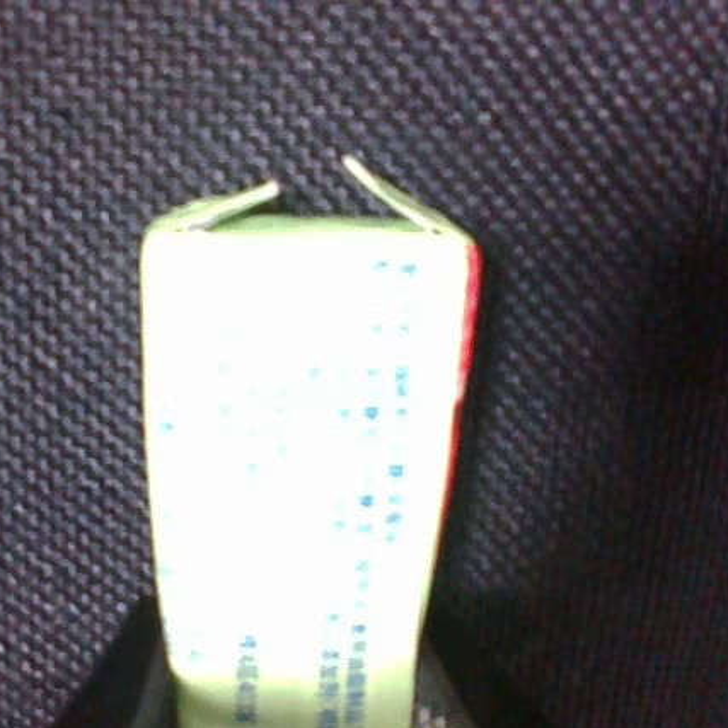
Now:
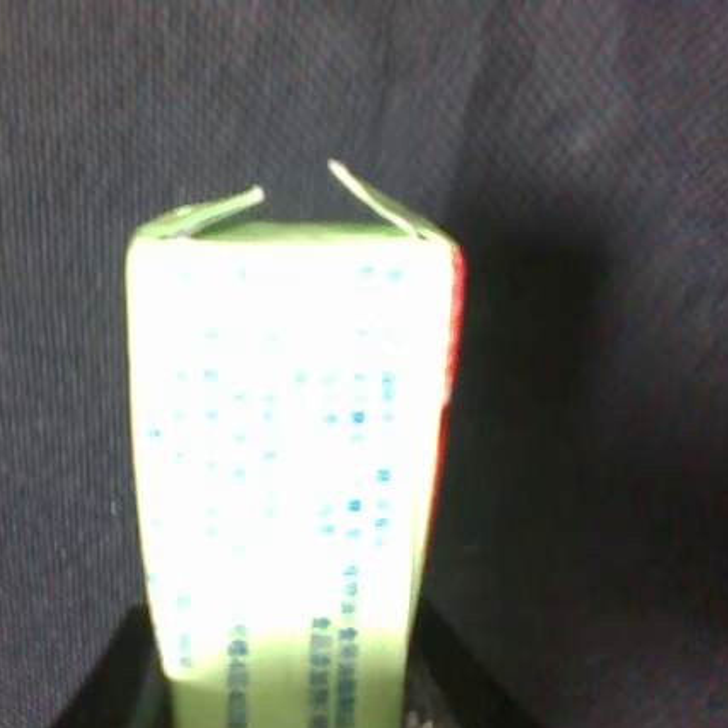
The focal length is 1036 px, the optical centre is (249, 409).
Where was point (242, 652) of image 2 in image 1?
moved
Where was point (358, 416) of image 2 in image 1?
moved
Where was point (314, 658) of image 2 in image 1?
moved
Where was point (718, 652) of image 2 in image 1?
out of view
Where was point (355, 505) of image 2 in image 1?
moved
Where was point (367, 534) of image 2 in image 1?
moved
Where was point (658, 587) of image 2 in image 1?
out of view
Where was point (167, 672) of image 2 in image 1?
moved
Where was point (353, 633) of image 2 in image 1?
moved
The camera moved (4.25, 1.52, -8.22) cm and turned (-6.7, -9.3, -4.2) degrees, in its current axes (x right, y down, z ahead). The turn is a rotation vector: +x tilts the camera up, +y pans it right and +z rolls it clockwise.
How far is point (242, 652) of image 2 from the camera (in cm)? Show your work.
In image 1: it moved, so can't triangulate
Depth by eye ≈ 10.1 cm
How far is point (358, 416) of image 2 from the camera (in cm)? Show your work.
In image 1: it moved, so can't triangulate
Depth by eye ≈ 9.4 cm
